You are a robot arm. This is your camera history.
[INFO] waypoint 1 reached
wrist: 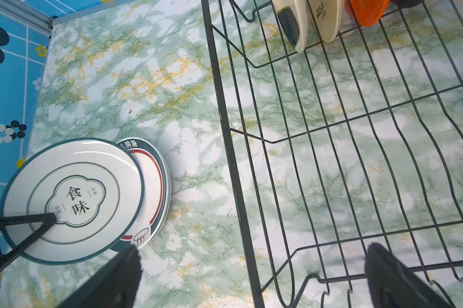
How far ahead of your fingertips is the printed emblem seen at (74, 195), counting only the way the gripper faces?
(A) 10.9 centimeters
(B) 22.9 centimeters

(B) 22.9 centimeters

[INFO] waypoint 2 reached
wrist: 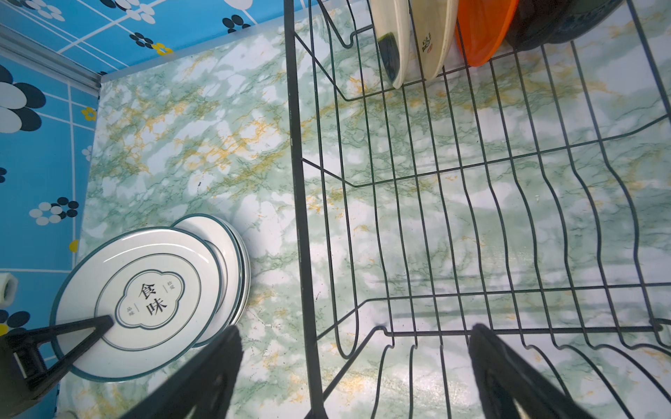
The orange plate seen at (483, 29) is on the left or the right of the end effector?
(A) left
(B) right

(B) right

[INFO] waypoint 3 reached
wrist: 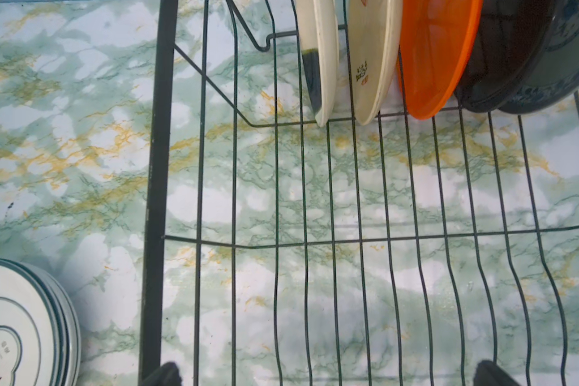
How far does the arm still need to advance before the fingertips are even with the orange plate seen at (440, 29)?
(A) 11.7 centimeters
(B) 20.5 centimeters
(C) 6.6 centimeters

(B) 20.5 centimeters

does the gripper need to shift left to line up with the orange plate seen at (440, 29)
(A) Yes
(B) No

(B) No

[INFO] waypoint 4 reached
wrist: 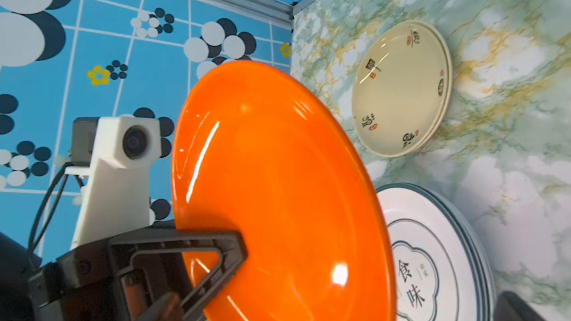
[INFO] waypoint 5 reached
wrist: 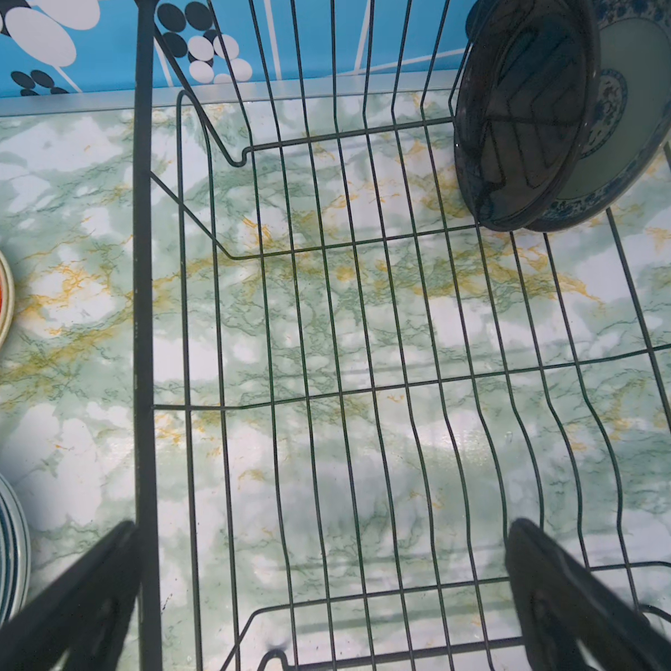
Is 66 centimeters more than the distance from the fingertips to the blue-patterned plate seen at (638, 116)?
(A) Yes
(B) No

(A) Yes

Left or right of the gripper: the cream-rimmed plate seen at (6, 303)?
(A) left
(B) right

(A) left

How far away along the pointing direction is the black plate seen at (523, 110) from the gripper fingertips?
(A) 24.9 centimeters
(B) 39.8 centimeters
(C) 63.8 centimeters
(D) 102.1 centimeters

(A) 24.9 centimeters

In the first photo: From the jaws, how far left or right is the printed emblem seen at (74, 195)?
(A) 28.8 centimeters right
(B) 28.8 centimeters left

(B) 28.8 centimeters left

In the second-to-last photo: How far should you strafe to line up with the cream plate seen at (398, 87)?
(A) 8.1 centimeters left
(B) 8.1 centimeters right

(B) 8.1 centimeters right

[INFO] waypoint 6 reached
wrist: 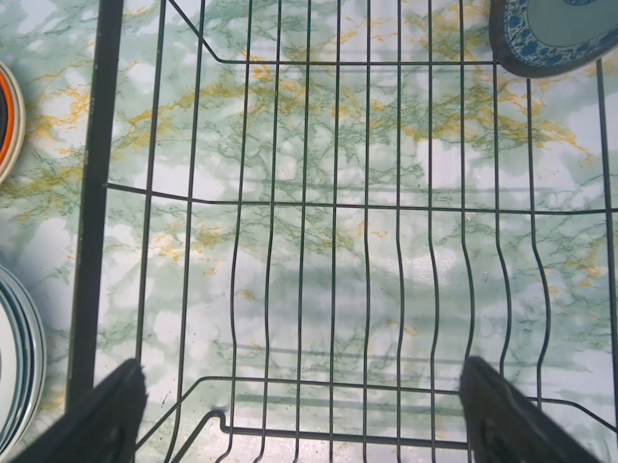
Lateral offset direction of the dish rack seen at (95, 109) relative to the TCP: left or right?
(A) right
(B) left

(B) left

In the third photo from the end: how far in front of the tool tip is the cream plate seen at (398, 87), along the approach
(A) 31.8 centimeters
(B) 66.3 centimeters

(A) 31.8 centimeters

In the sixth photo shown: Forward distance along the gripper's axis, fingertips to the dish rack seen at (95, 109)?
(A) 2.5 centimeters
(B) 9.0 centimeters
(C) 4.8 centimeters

(B) 9.0 centimeters

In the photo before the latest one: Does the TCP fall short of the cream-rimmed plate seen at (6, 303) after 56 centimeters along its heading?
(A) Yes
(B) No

(B) No

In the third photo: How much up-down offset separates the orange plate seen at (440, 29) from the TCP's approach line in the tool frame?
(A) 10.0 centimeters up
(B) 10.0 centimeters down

(A) 10.0 centimeters up

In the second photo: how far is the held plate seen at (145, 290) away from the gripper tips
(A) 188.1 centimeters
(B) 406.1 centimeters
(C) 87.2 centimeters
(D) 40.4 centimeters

(D) 40.4 centimeters

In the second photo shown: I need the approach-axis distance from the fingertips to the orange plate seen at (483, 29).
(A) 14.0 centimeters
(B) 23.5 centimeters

(B) 23.5 centimeters

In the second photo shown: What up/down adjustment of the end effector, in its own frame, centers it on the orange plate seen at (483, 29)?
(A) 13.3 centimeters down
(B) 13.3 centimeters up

(B) 13.3 centimeters up

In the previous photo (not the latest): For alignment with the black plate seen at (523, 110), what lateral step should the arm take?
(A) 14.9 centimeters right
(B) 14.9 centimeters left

(A) 14.9 centimeters right

